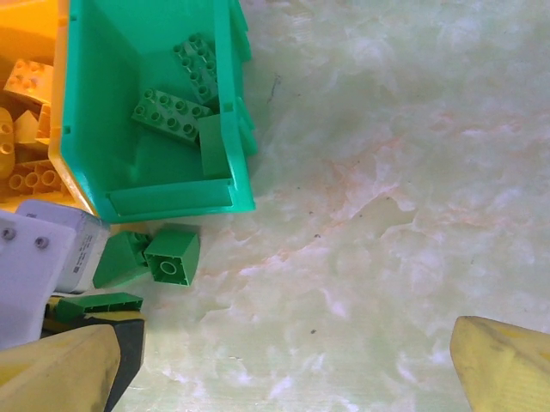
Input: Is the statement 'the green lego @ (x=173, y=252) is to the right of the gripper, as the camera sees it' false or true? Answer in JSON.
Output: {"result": "false"}
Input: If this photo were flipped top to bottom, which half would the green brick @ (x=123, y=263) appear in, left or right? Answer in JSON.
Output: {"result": "left"}
